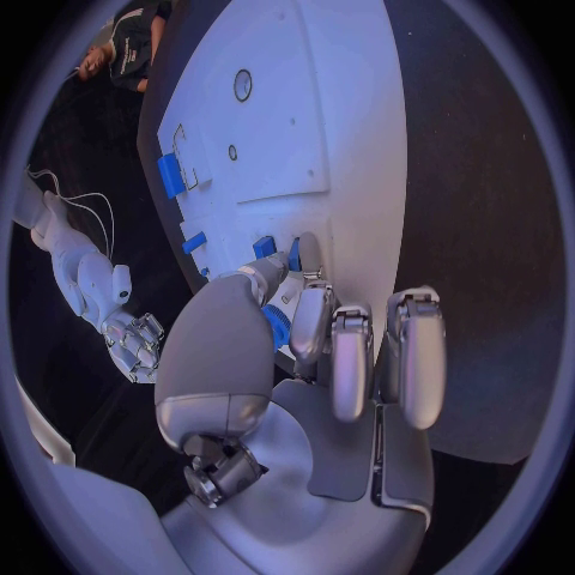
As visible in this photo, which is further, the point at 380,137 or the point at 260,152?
the point at 260,152

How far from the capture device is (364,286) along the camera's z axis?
0.423 ft

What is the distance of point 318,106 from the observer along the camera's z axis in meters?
0.078

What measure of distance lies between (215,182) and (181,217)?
20.8 cm

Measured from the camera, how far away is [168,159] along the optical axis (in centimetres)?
18.6

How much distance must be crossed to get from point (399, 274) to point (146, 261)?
1.053 meters

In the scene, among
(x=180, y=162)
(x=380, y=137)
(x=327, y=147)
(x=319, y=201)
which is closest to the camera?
(x=380, y=137)

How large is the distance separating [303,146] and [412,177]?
0.236 ft

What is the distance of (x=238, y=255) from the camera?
22.0 centimetres

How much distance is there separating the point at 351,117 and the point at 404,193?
1.93 inches

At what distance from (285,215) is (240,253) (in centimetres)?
10.3

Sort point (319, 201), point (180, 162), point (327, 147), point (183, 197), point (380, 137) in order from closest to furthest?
point (380, 137) < point (327, 147) < point (319, 201) < point (180, 162) < point (183, 197)

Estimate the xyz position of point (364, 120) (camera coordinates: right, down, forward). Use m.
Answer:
(0.043, -0.079, 0.071)

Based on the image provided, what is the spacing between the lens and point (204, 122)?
0.132 metres

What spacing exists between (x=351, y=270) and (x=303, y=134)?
90 mm

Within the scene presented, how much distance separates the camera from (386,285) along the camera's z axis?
117 mm

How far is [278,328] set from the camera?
224 mm

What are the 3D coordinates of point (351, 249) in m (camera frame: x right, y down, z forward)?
(0.047, -0.023, 0.120)

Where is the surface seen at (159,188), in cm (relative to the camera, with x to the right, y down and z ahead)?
(-36.2, -21.8, 33.3)

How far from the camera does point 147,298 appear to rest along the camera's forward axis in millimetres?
722

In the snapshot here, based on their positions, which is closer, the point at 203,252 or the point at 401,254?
the point at 401,254

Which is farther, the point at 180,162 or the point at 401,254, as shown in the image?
the point at 180,162

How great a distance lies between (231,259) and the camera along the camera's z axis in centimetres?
23.9
